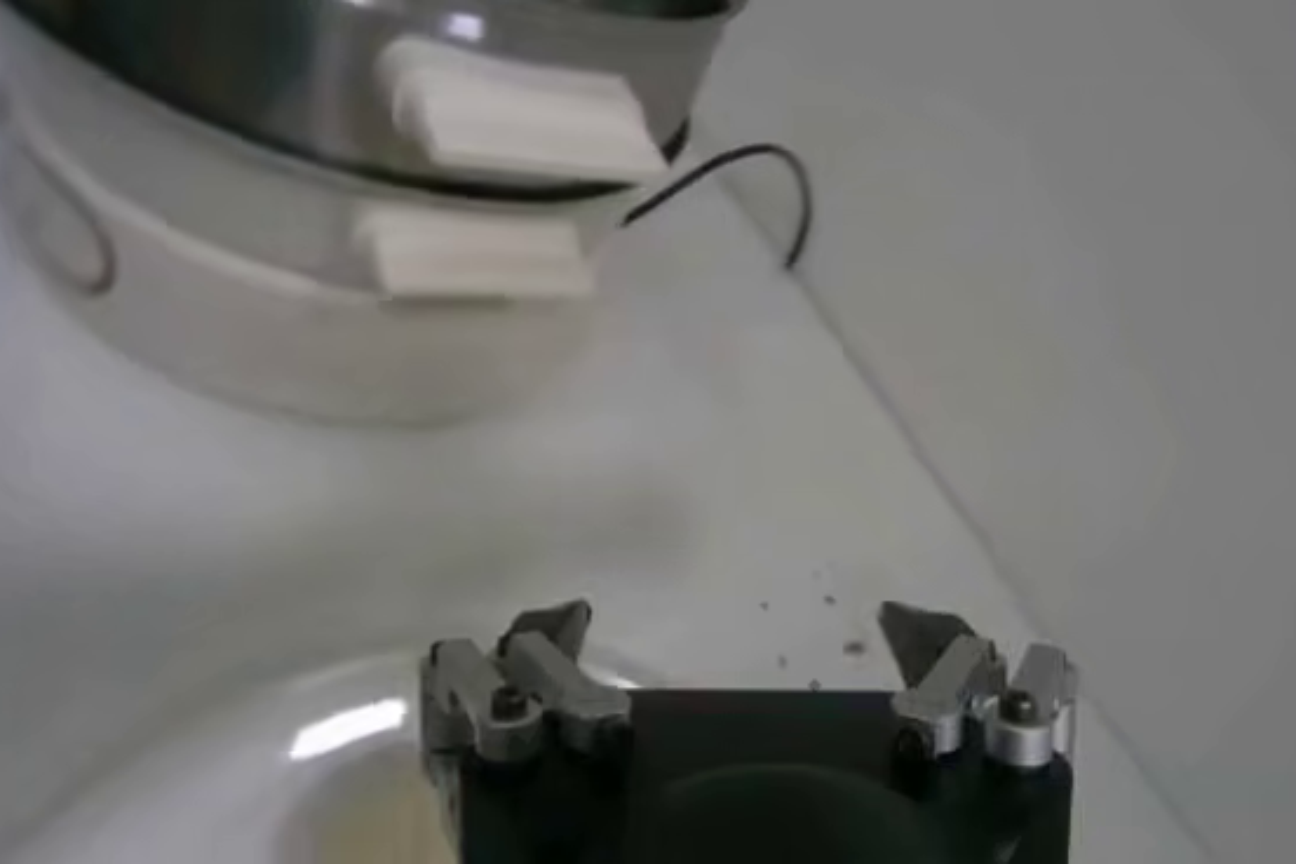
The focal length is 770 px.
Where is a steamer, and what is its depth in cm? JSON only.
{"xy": [294, 214], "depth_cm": 26.3}
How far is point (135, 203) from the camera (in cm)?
27.4
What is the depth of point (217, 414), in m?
0.345
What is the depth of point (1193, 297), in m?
0.406
